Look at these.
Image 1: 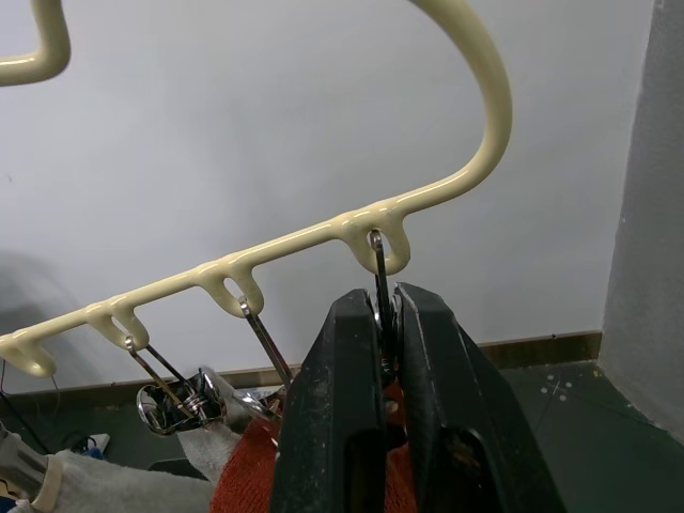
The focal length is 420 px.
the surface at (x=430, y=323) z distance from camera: 7.9 centimetres.
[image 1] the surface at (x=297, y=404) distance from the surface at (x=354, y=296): 3.0 centimetres.
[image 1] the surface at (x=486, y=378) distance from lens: 7.0 centimetres.
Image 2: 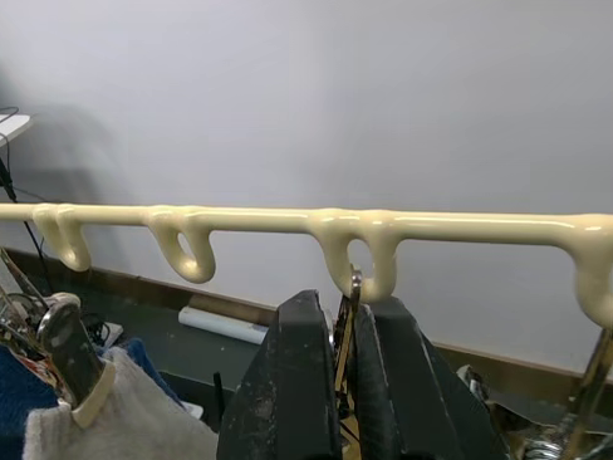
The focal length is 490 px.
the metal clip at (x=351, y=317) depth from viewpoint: 8.9 centimetres.
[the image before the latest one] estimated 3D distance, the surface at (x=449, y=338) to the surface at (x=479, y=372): 0.8 centimetres.
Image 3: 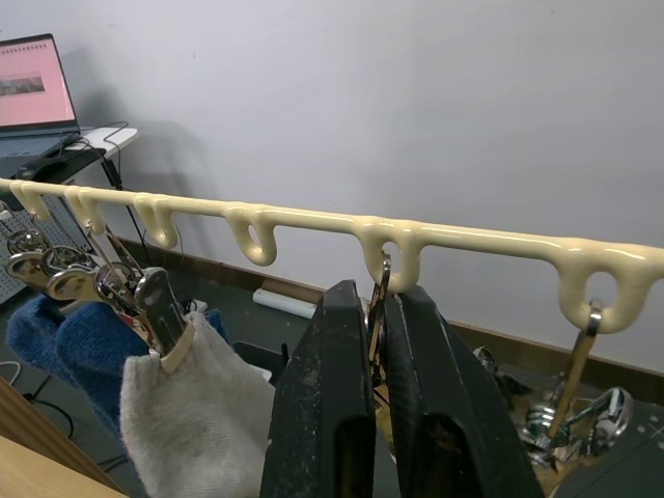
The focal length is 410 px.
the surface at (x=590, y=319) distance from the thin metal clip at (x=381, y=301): 4.4 centimetres.
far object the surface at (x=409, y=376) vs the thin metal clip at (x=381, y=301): The thin metal clip at (x=381, y=301).
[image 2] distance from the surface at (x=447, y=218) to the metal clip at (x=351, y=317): 2.5 centimetres.
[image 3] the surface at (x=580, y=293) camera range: 8.3 centimetres.
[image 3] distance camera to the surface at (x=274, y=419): 6.5 centimetres.
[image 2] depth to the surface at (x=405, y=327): 8.0 centimetres.
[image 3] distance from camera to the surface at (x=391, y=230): 9.1 centimetres.
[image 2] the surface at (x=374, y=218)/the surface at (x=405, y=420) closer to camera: The surface at (x=405, y=420).
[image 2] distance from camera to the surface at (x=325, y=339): 7.8 centimetres.
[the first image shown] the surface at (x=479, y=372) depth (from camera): 7.1 centimetres.
